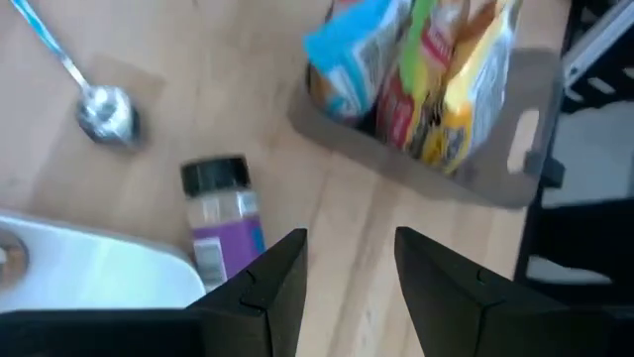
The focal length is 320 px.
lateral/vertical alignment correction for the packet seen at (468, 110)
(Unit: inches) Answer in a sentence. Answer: I'd say 2.9 inches right and 1.2 inches up.
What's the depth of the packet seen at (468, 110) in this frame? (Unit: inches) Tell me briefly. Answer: Roughly 7.1 inches.
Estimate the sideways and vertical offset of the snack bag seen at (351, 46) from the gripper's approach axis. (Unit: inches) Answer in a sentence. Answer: The sideways and vertical offset from the gripper's axis to the snack bag seen at (351, 46) is 0.2 inches right and 2.5 inches up.
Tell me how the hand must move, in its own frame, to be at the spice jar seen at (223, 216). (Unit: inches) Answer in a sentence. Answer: It's 2.8 inches left, 1.3 inches down and 3.3 inches forward in the gripper's frame.
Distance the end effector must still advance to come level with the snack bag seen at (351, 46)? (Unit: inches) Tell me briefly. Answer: 2.4 inches.
